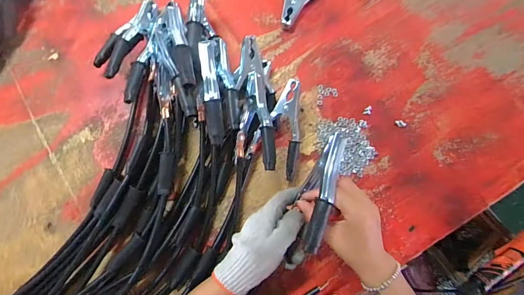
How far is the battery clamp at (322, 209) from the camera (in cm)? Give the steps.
Opposite edges: (331, 135), (299, 263)
Actual size ≈ 16.2 cm
Size in the image = √((331 − 299)² + (263 − 135)²) = 132 px
Focal length ≈ 320 px
Distance from the camera = focal length × actual size ÷ size in the image = 320 × 16.2 ÷ 132 = 39.3 cm
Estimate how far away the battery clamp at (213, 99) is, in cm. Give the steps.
Opposite edges: (205, 40), (217, 145)
Actual size ≈ 14.9 cm
Size in the image = √((217 − 205)² + (145 − 40)²) = 106 px
Distance from the camera = focal length × actual size ÷ size in the image = 320 × 14.9 ÷ 106 = 45.0 cm
